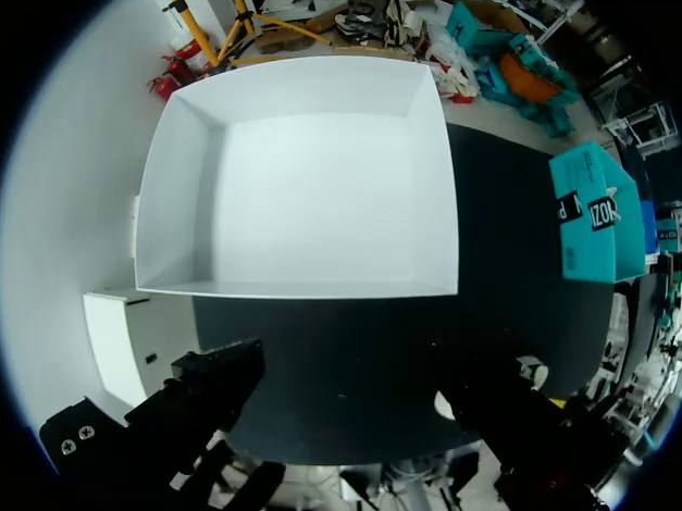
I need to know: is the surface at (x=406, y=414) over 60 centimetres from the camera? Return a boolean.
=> false
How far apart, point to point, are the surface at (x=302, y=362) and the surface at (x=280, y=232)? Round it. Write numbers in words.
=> twenty-one centimetres
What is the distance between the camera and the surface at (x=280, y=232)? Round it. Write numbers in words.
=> thirty-four centimetres
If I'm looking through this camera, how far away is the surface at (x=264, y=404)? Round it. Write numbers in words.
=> thirty-four centimetres
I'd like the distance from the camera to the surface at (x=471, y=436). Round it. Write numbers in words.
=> thirty-three centimetres
